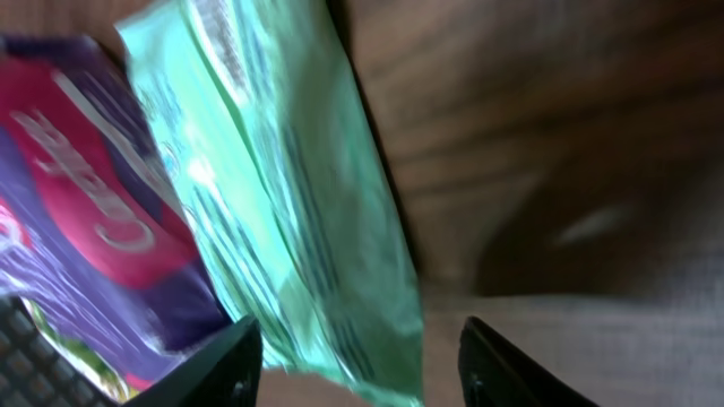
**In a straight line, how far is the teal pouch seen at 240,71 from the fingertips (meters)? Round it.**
0.07m.

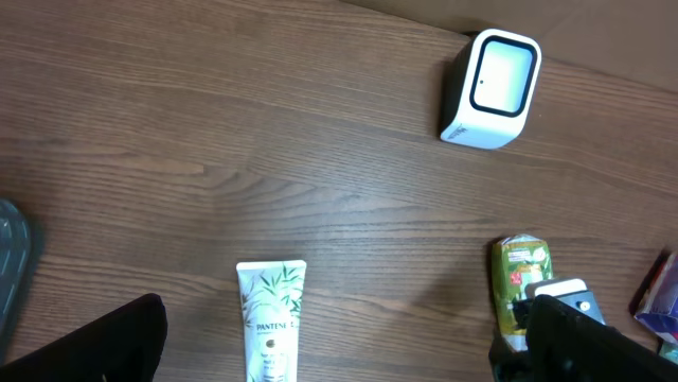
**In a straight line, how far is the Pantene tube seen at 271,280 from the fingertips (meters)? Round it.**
0.31m.

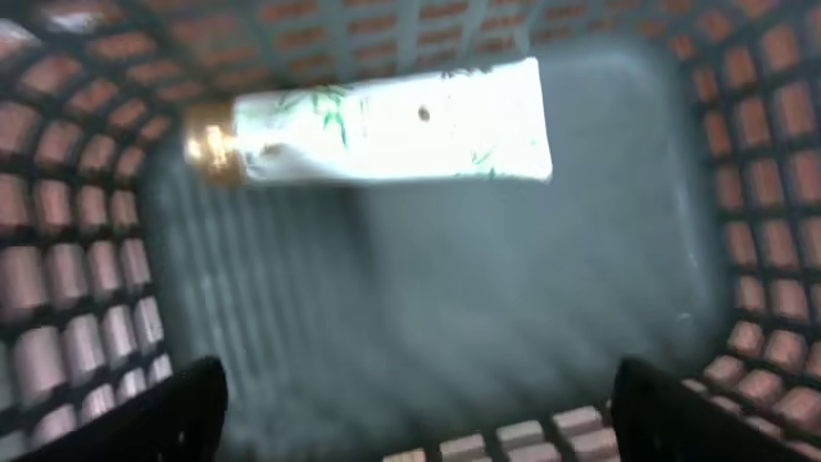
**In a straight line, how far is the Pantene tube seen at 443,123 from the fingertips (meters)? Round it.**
0.18m.

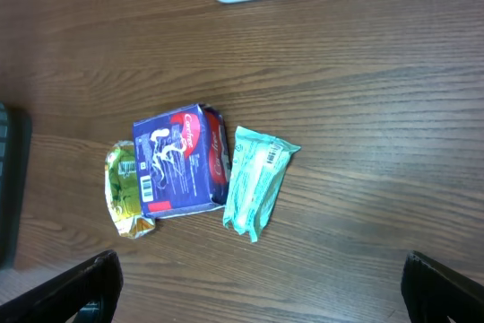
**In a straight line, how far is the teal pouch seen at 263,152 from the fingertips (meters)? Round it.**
0.26m.

